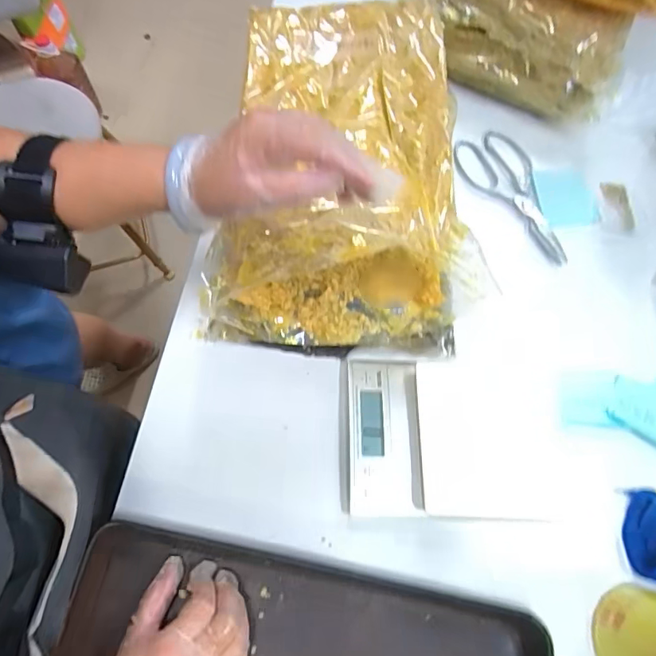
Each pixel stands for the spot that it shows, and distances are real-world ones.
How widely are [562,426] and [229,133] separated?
17.53 inches

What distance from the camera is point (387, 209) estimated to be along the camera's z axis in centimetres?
42.2

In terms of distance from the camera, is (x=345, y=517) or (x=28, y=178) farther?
(x=345, y=517)

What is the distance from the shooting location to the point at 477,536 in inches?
18.49

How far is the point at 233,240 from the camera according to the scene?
0.445 metres

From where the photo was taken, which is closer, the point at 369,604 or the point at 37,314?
the point at 369,604

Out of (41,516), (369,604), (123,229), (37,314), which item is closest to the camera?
(41,516)

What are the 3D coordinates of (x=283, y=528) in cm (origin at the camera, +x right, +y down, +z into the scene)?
(-4.4, 18.7, 45.2)

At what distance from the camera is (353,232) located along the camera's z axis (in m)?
0.385

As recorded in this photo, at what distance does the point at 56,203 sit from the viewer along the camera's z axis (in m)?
0.299

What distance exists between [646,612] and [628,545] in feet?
0.239

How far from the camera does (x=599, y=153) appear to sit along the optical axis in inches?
25.01

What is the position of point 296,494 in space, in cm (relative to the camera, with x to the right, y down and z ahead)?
(-3.2, 15.9, 46.3)

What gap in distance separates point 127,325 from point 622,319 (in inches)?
49.96

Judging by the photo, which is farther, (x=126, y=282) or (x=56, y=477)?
(x=126, y=282)

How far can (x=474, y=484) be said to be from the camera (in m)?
0.490

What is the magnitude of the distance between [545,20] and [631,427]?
1.594 ft

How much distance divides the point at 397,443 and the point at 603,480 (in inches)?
8.42

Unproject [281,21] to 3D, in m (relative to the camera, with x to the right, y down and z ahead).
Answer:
(-0.055, -0.359, 0.521)

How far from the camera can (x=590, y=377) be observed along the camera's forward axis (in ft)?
1.726

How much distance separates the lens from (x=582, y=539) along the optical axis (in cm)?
48.4

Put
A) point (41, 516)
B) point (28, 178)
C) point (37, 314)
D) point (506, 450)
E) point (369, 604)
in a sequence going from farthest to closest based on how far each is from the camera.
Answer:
point (37, 314)
point (506, 450)
point (369, 604)
point (41, 516)
point (28, 178)

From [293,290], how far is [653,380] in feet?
1.304
